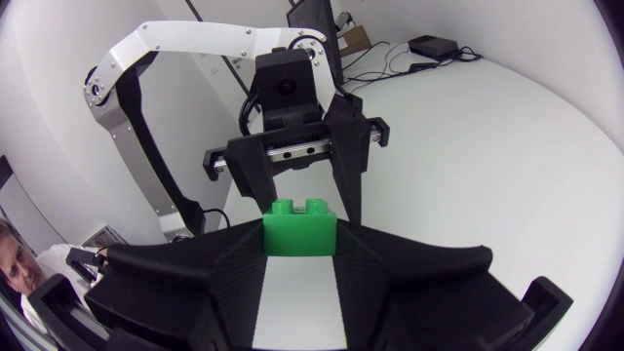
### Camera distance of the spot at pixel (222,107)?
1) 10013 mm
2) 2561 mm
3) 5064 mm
2

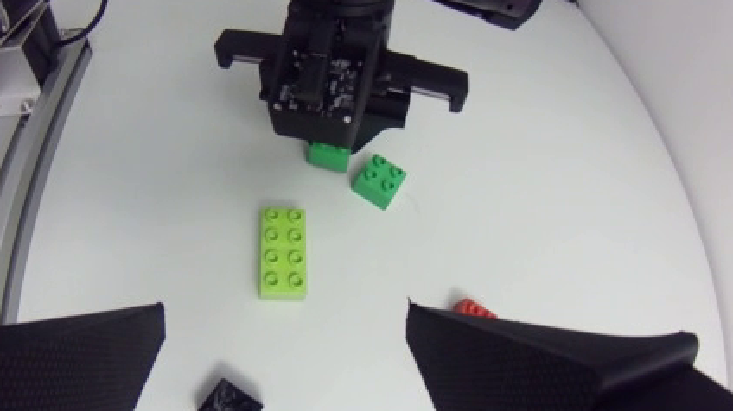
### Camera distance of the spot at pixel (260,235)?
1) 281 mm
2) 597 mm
1

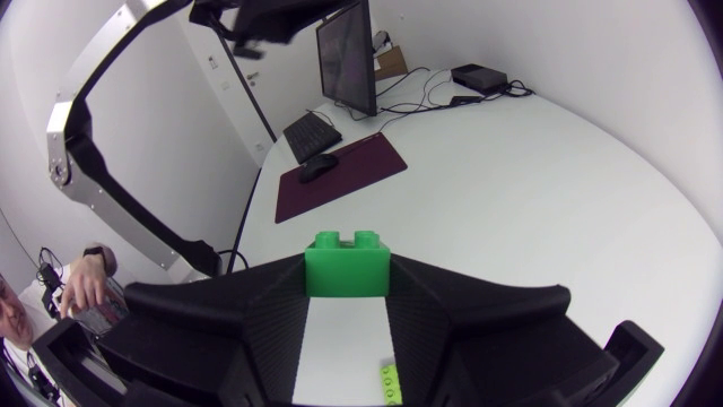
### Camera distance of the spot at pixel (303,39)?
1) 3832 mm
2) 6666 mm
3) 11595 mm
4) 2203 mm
4

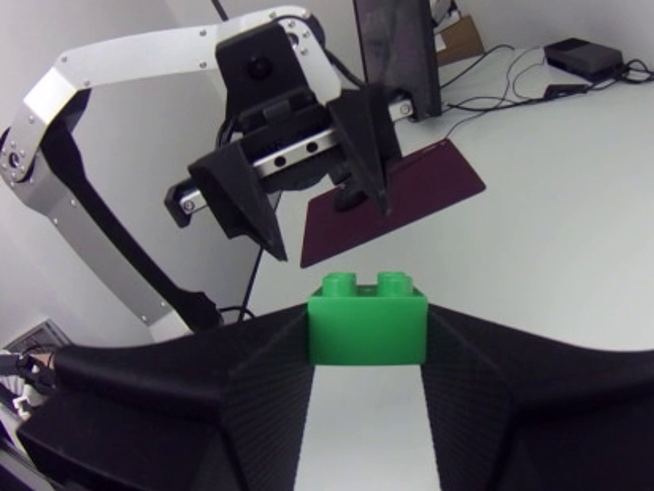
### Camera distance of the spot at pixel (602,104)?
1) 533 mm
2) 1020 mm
1

